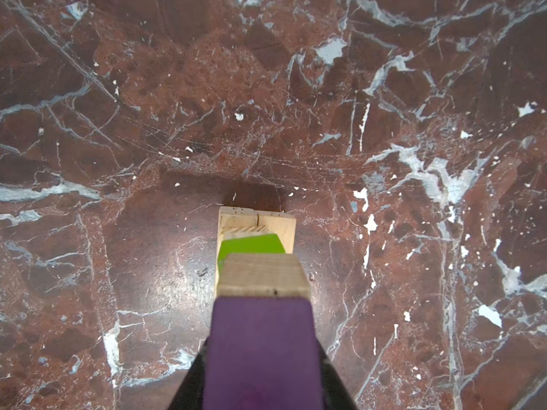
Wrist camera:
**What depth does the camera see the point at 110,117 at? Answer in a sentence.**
The camera is separated from the point at 110,117 by 7 inches.

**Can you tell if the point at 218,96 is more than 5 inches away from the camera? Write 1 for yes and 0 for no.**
1

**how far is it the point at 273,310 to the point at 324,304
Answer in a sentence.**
From the point at 273,310 to the point at 324,304 it is 6 inches.

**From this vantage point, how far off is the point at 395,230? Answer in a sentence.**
The z-distance from the camera to the point at 395,230 is 8 inches.

